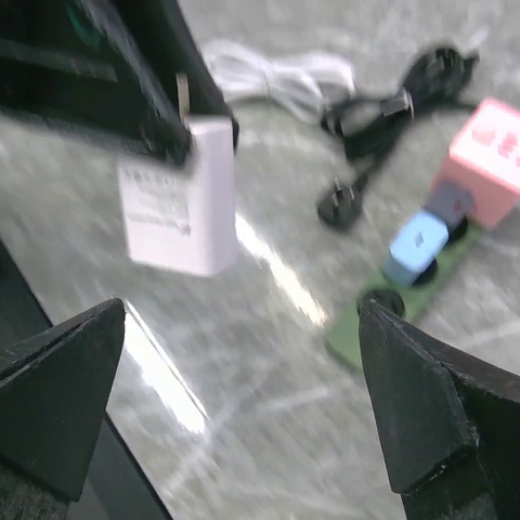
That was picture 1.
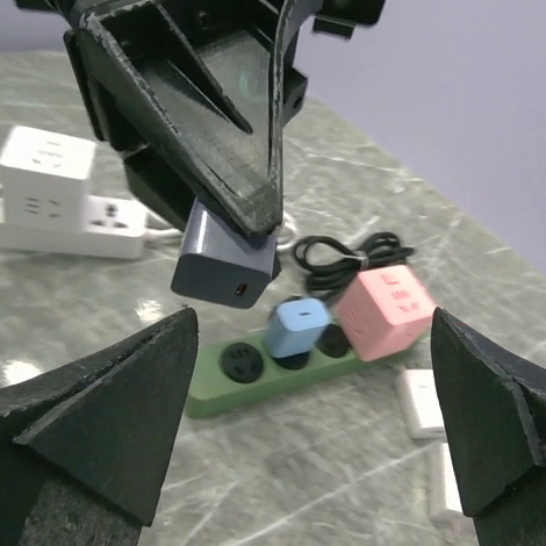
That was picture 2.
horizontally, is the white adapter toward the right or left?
right
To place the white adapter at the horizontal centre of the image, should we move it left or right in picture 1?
right
